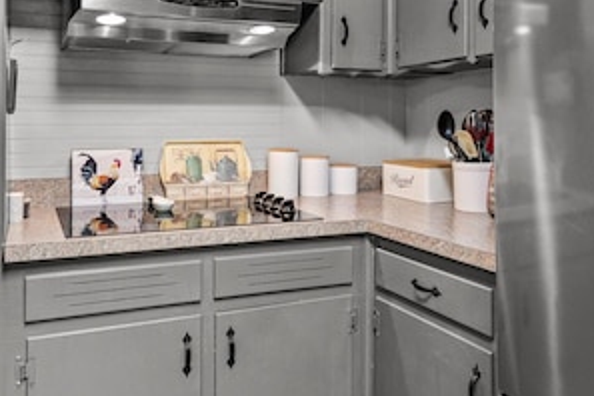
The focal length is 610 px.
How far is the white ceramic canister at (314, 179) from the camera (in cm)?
262.1
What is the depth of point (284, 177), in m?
2.596
